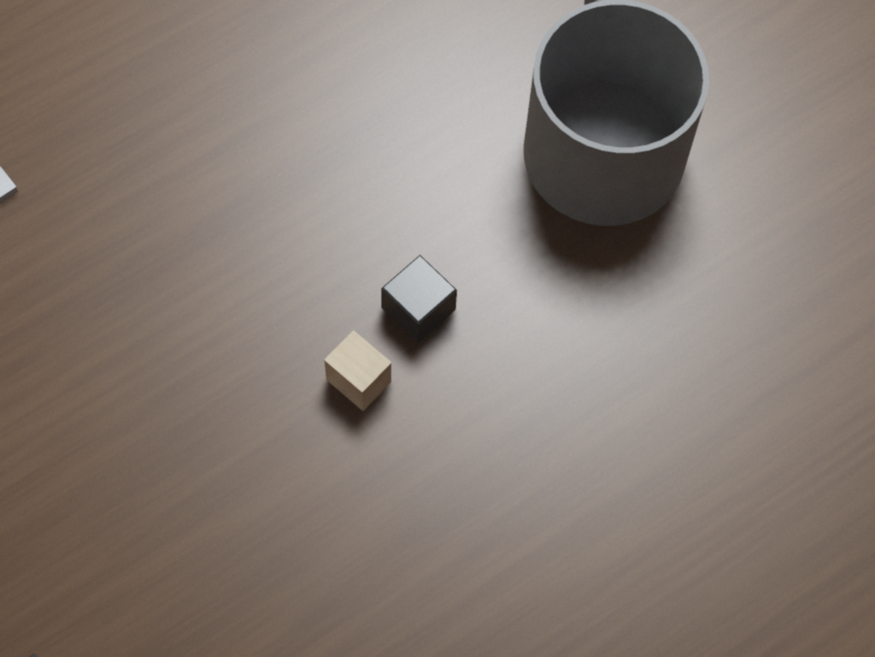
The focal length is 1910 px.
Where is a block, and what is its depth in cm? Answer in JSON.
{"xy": [358, 370], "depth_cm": 95.6}
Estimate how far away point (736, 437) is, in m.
0.975
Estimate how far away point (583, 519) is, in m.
0.957
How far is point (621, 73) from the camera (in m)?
1.038
